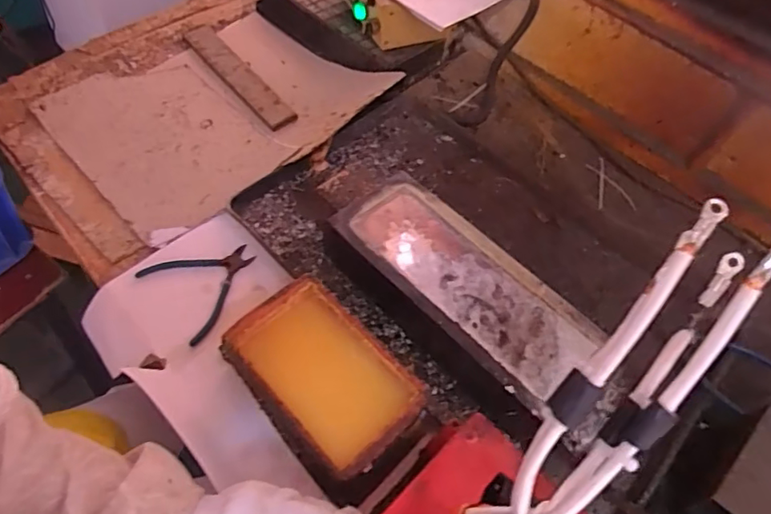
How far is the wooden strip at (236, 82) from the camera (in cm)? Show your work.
Edge pixels: (190, 29), (287, 125)
Real size parallel to the image plane ~ 24.1 cm
Apparent size = sqrt((287 - 190)**2 + (125 - 29)**2) = 136 px
Focal length ~ 550 px
Depth = focal length * real size / apparent size = 550 * 24.1 / 136 = 97.5 cm
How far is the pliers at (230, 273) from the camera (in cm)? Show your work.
Edge pixels: (135, 276), (254, 257)
Real size parallel to the image plane ~ 15.5 cm
Apparent size = sqrt((254 - 135)**2 + (276 - 257)**2) = 121 px
Depth = focal length * real size / apparent size = 550 * 15.5 / 121 = 70.5 cm
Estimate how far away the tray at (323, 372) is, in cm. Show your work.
Edge pixels: (261, 303), (389, 470)
Real size parallel to the image plane ~ 23.4 cm
Apparent size = sqrt((389 - 261)**2 + (470 - 303)**2) = 210 px
Depth = focal length * real size / apparent size = 550 * 23.4 / 210 = 61.3 cm
